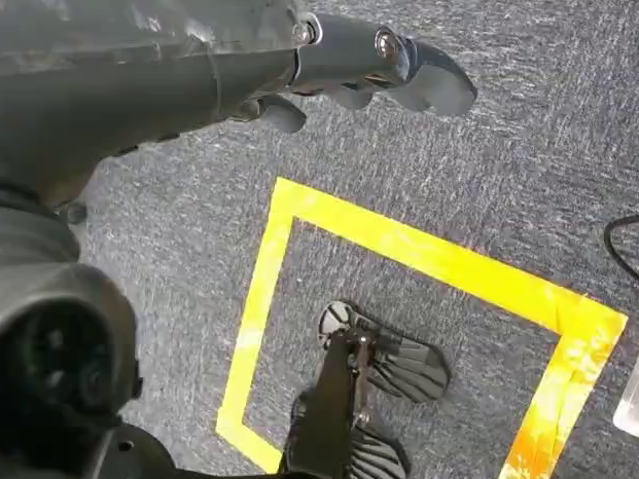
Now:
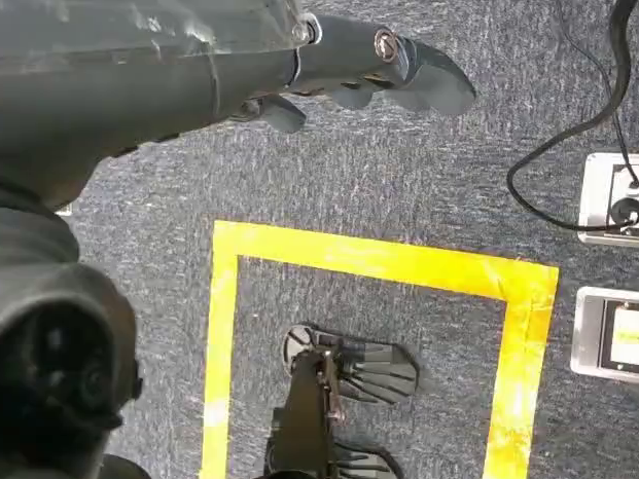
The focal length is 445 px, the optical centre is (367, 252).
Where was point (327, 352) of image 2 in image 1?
[363, 337]
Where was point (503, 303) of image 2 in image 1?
[556, 336]
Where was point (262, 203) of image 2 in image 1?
[329, 170]
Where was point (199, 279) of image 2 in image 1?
[251, 230]
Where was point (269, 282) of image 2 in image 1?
[319, 251]
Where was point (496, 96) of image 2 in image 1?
[608, 113]
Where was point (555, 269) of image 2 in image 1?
[623, 317]
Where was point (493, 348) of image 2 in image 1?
[533, 378]
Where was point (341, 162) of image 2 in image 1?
[418, 148]
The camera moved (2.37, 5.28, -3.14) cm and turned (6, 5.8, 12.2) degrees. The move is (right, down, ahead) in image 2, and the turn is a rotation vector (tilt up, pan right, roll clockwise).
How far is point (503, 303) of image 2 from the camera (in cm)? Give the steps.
In image 1: (556, 336)
Lens distortion: small
Corrected for the turn = (556, 336) rotated by (-6, -5.8, -12.2) degrees = (526, 344)
Shift in y = 344 - 303 = 41 px
Pixels from centre = 344 - 252 = 92 px
Depth = (focal length · move down - pixels from centre · move ahead) / shift = (445 · 5.28 - 92 · (-3.14)) / 41 = (2349.6 - (-288.88)) / 41 = 2638.48 / 41 = 64.4 cm
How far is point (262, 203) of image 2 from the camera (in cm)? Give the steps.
In image 1: (329, 170)
Lens distortion: small
Corrected for the turn = (329, 170) rotated by (-6, -5.8, -12.2) degrees = (272, 231)
Shift in y = 231 - 203 = 28 px
Pixels from centre = 231 - 252 = -21 px
Depth = (focal length · move down - pixels from centre · move ahead) / shift = (445 · 5.28 - (-21) · (-3.14)) / 28 = (2349.6 - 65.94) / 28 = 2283.66 / 28 = 81.6 cm
